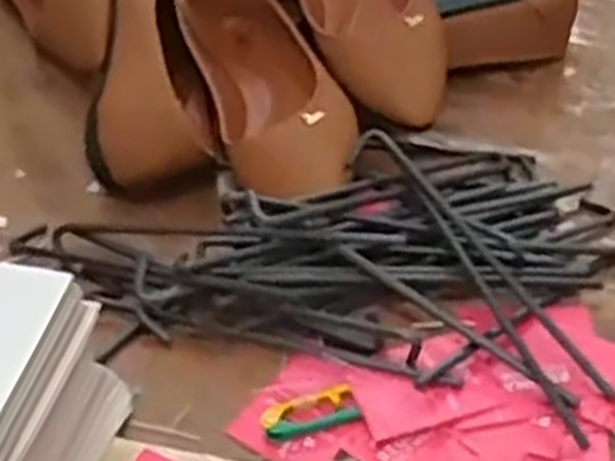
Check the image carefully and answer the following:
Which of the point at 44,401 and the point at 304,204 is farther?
the point at 304,204

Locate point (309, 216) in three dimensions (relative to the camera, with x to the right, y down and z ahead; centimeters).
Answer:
(0.1, -0.8, 57.8)

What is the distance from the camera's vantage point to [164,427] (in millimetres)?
537

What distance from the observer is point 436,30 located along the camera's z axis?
27.65 inches

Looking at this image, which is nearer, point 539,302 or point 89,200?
point 539,302

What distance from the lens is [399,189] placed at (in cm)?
61.5

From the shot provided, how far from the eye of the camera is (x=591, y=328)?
0.56m

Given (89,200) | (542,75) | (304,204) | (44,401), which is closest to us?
(44,401)

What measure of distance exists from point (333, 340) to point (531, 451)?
0.402ft

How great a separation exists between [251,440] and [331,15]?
0.33 metres

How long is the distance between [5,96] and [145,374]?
293mm

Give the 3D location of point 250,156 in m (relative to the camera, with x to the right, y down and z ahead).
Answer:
(-0.035, -0.046, 0.649)

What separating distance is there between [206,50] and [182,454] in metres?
0.33

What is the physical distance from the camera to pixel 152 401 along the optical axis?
1.796ft

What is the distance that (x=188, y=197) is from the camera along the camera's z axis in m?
0.67

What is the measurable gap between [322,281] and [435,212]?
0.259 ft

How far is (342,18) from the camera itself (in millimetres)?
716

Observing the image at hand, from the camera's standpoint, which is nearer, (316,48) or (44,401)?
(44,401)

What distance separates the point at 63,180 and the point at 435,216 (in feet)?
0.85

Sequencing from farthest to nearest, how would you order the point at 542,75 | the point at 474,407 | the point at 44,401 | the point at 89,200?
the point at 542,75 → the point at 89,200 → the point at 474,407 → the point at 44,401

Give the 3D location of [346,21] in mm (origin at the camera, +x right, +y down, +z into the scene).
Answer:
(27, -145, 714)

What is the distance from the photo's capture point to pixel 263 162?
64.7 cm

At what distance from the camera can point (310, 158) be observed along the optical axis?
637mm
